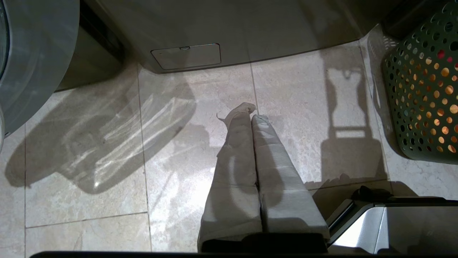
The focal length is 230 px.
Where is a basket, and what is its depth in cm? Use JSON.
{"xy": [422, 96], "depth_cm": 50.6}
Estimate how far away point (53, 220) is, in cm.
57.7
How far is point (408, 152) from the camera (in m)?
0.575
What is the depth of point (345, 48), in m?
0.662
